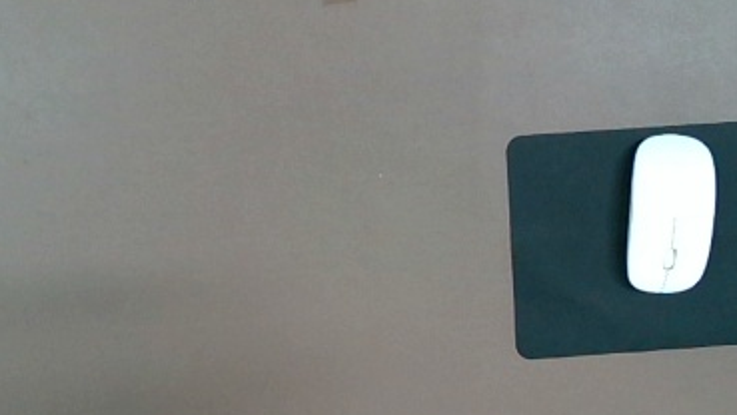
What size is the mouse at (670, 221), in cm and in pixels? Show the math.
True span ≈ 11.1 cm
Endpoints: (667, 291), (676, 134)
Span in pixels = √((676 - 667)² + (291 - 134)²) = 157 px
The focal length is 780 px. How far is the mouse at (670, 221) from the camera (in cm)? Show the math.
Depth = focal length · true span / span in pixels = 780 · 11.1 / 157 = 55.1 cm
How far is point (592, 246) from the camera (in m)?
0.56
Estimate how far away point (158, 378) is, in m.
0.56
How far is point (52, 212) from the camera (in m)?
0.55
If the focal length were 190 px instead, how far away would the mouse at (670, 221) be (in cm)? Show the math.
Depth = focal length · true span / span in pixels = 190 · 11.1 / 157 = 13.4 cm
